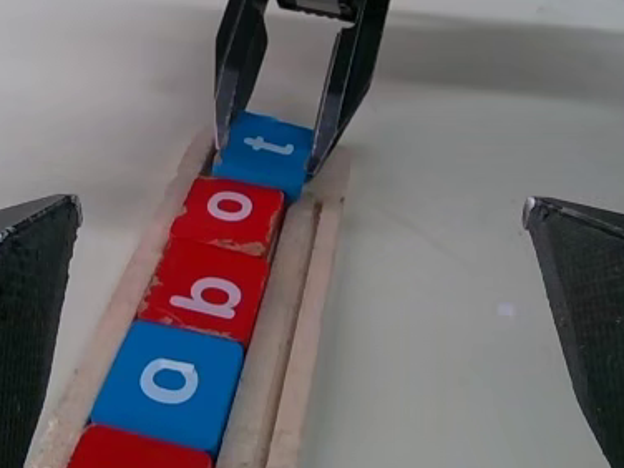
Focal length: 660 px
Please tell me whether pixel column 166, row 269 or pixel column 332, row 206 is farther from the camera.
pixel column 332, row 206

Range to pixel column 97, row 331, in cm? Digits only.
17.7

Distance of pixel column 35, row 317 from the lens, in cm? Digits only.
8.1

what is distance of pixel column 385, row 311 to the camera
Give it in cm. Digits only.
20.1

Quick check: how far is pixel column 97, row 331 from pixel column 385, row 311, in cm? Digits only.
8.5

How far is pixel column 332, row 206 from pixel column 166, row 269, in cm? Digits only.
6.5

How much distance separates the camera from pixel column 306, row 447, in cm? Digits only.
16.6

